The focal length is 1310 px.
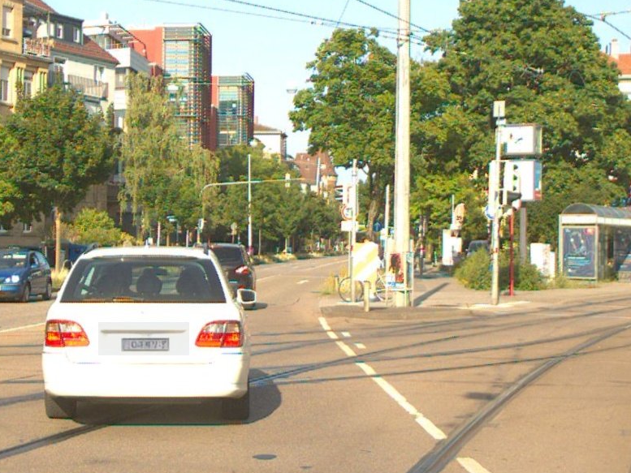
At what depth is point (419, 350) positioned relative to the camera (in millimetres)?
20489

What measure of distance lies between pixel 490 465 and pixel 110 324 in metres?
3.23

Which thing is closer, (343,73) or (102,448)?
(102,448)

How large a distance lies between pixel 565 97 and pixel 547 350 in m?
41.0

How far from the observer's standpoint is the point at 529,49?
60850 mm

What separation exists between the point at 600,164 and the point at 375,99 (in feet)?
37.6

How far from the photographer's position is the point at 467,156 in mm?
64185

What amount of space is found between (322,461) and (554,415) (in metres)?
3.86

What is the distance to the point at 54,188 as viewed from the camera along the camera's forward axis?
162 feet

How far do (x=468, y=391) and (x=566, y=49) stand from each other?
161 ft

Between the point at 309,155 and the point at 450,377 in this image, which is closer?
the point at 450,377

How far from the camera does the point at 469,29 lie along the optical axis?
204 ft

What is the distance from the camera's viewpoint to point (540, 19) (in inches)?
2464

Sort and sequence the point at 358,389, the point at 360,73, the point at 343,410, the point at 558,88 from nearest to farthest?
the point at 343,410 < the point at 358,389 < the point at 360,73 < the point at 558,88

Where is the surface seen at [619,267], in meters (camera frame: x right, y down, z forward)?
(13.00, 1.27, 58.20)

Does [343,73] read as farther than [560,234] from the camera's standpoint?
Yes

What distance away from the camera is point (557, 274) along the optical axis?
4895 cm

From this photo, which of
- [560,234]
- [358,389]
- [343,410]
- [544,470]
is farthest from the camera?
[560,234]

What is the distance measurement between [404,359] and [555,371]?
235 cm

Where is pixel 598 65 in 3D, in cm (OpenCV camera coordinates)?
(1336, -774, 6398)

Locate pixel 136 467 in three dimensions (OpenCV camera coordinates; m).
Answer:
(-1.25, 1.54, 9.06)

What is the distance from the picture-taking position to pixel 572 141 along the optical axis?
63.2m

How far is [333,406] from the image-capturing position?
12935mm
